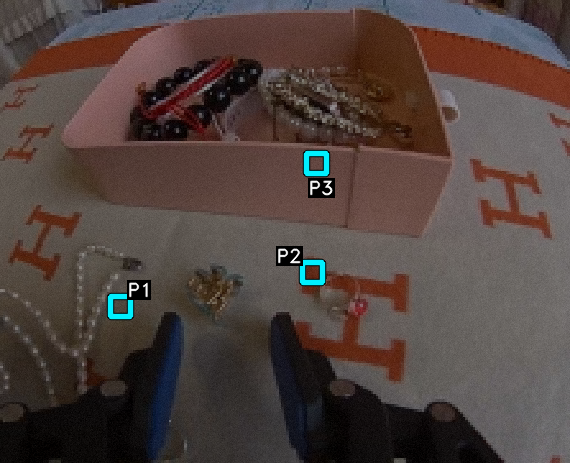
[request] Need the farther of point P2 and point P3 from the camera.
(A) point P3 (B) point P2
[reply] B
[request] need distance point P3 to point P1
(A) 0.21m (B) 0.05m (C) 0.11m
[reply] C
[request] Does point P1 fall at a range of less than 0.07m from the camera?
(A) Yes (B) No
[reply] B
